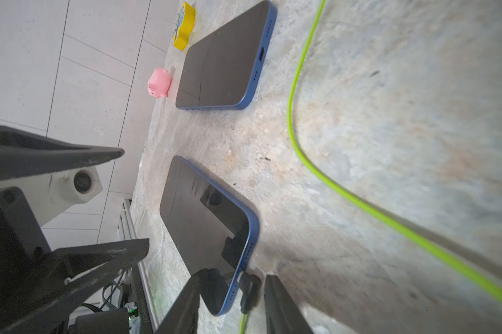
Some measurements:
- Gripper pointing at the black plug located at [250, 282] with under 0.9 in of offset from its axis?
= yes
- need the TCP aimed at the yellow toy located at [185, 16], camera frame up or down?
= up
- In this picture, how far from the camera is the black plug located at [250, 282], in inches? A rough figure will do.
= 4
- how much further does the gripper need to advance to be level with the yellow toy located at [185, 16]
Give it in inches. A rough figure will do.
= 11
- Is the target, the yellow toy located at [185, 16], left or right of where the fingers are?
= left
